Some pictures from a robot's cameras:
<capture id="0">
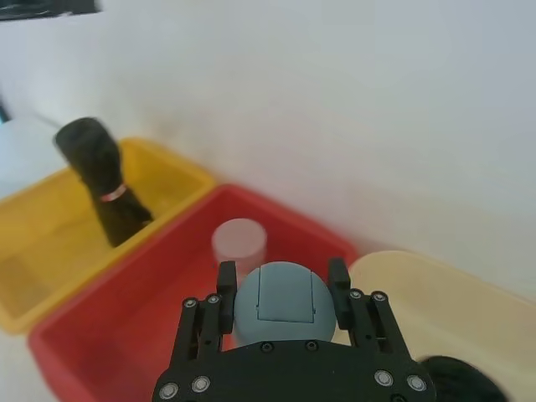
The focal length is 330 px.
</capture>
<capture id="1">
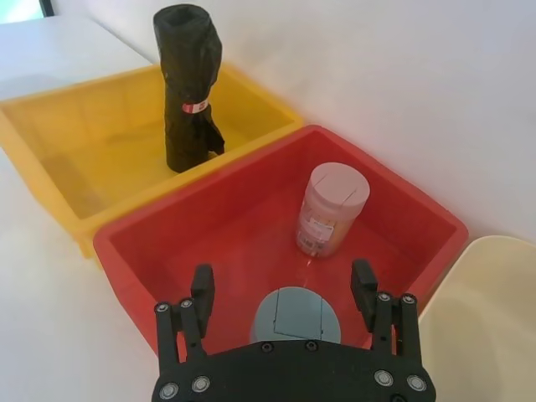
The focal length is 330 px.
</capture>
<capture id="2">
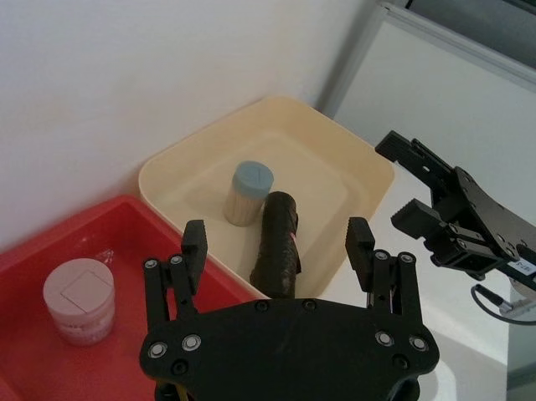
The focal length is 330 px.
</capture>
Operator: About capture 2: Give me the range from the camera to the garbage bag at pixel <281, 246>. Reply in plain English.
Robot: Looking through the camera, the garbage bag at pixel <281, 246> is about 43.1cm away.
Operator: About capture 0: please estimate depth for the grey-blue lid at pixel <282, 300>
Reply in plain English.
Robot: The depth of the grey-blue lid at pixel <282, 300> is 15.0cm.
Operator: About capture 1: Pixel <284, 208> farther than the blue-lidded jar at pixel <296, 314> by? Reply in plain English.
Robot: Seen from the camera, pixel <284, 208> lies further off than the blue-lidded jar at pixel <296, 314> by about 15.9cm.
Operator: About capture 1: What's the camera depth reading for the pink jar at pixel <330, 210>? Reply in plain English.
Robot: From the look of it, the pink jar at pixel <330, 210> is 25.9cm from the camera.
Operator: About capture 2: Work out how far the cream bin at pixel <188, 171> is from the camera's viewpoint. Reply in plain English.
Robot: The cream bin at pixel <188, 171> has a depth from the camera of 47.7cm.
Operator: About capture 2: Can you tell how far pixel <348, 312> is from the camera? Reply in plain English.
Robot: Pixel <348, 312> appears at a camera distance of 13.3cm.
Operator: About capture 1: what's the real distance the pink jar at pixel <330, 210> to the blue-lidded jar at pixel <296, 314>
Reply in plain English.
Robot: Straight-line distance, the pink jar at pixel <330, 210> to the blue-lidded jar at pixel <296, 314>: 9.8cm.
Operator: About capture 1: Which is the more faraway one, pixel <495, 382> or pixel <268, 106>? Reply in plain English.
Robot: Of the pair pixel <495, 382> and pixel <268, 106>, the one farther out is pixel <268, 106>.
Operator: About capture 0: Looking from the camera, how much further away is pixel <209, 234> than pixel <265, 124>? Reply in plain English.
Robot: Compared with pixel <265, 124>, pixel <209, 234> is farther from the lens by 6.0cm.
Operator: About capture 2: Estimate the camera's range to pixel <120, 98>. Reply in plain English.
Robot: The camera sees pixel <120, 98> at a depth of 30.7cm.
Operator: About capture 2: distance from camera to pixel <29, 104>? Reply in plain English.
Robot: Along the camera's viewing axis, pixel <29, 104> is 23.3cm out.
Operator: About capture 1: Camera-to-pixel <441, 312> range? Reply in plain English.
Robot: The estimated depth of pixel <441, 312> from the camera is 29.3cm.
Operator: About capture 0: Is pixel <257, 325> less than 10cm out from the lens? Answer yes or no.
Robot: no
